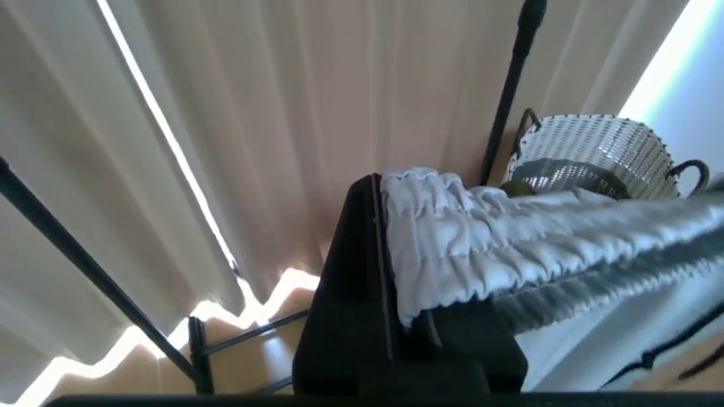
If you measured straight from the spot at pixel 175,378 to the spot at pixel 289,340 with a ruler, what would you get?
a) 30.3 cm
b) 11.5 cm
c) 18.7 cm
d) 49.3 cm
a)
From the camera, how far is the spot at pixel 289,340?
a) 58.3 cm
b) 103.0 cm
b)
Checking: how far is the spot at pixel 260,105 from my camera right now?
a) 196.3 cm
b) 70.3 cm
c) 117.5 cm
b)
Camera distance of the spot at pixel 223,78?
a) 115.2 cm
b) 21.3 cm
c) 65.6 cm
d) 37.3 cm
c)
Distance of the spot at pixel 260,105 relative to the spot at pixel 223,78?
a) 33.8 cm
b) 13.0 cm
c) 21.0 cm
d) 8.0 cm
d)
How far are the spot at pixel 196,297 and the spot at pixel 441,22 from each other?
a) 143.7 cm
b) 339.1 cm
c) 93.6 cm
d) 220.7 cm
c)
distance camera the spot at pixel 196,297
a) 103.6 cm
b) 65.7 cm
a)
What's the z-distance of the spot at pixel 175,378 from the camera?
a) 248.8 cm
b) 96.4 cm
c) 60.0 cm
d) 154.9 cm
b)
